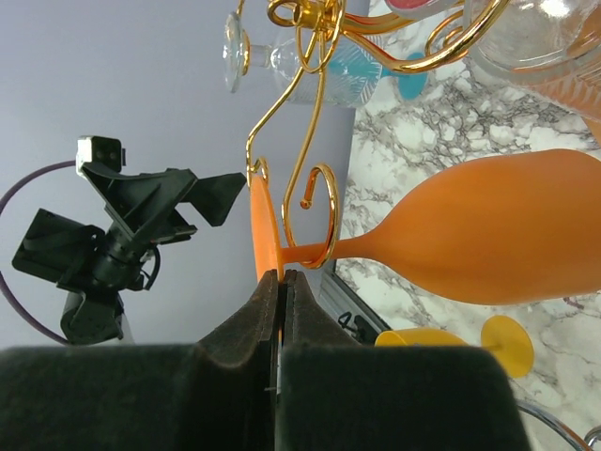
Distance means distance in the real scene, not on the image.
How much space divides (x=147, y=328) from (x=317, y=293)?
427mm

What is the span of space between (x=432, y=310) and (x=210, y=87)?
0.58 metres

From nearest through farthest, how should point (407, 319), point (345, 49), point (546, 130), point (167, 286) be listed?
point (345, 49) → point (546, 130) → point (407, 319) → point (167, 286)

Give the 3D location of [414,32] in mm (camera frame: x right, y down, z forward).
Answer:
(184, -323, 603)

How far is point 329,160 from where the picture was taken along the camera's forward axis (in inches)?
33.97

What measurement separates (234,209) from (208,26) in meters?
0.37

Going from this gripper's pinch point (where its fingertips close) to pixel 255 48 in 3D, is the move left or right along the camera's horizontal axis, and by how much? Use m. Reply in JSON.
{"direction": "left", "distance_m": 0.029}

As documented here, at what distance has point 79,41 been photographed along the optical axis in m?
0.63

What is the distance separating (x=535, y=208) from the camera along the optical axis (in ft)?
0.52

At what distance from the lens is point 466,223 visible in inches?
6.29

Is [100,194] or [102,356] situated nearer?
[102,356]

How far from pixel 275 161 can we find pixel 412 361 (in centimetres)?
81.1

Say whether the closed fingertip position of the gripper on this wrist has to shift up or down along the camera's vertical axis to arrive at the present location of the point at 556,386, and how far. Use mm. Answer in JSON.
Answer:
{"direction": "down", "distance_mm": 155}

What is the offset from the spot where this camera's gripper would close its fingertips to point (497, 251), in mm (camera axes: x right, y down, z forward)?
(89, -10, 8)

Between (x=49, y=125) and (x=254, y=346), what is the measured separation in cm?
76.4

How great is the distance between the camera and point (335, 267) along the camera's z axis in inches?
35.72

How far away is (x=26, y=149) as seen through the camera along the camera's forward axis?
0.66 metres

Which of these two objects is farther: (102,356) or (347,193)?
(347,193)

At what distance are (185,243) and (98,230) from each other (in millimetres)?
395

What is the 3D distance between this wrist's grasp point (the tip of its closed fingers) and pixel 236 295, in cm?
78.7

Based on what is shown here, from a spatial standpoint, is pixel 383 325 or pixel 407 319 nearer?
pixel 407 319

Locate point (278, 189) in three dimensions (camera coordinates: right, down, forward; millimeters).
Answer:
(-57, -89, 848)

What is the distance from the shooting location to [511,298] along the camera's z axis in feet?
0.55

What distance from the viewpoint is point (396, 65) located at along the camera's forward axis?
0.12m

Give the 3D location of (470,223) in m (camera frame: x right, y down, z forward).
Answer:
(0.073, -0.002, 0.159)

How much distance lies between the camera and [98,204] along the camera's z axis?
2.368 ft

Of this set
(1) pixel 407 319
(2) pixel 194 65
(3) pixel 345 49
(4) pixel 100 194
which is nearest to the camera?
(3) pixel 345 49
